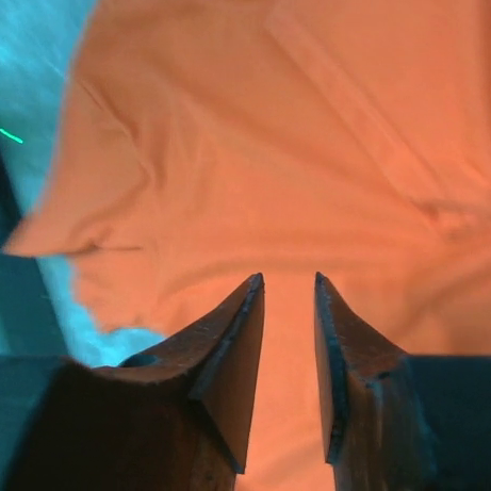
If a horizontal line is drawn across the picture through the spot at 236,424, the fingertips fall above it.
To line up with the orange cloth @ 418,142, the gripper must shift right.
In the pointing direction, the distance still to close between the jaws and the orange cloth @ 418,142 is 78 millimeters.
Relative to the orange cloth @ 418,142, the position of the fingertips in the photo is lower.
